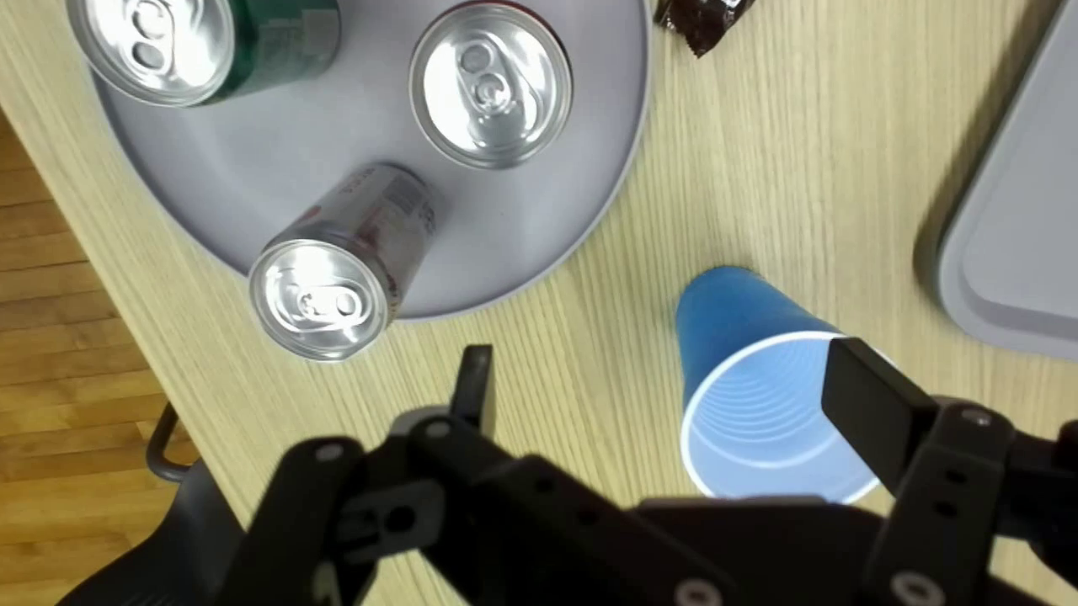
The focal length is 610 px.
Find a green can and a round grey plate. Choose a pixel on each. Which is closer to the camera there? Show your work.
Green can: pixel (189, 53), depth ≈ 20.0 cm
Round grey plate: pixel (237, 161), depth ≈ 31.9 cm
Comparison: 20.0 < 31.9
Closer: green can
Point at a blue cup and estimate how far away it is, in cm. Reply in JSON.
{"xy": [765, 449], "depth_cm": 29.8}
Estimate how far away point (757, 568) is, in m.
0.081
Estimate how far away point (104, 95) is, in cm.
29.5
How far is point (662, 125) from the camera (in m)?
0.315
